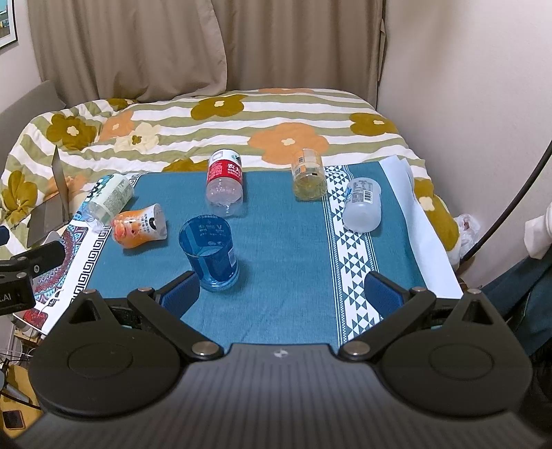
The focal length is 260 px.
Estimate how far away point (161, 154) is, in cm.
90.9
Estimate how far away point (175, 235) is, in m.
0.396
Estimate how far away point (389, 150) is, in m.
0.799
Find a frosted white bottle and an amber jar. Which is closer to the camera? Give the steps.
Frosted white bottle: at (362, 204), depth ≈ 36.0 cm
Amber jar: at (309, 174), depth ≈ 41.0 cm
Comparison: 36.0 < 41.0
Closer to the camera: frosted white bottle
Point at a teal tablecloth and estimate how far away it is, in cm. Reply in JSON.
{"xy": [283, 263], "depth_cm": 36.2}
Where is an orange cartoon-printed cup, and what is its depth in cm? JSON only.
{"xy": [140, 226], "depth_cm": 34.8}
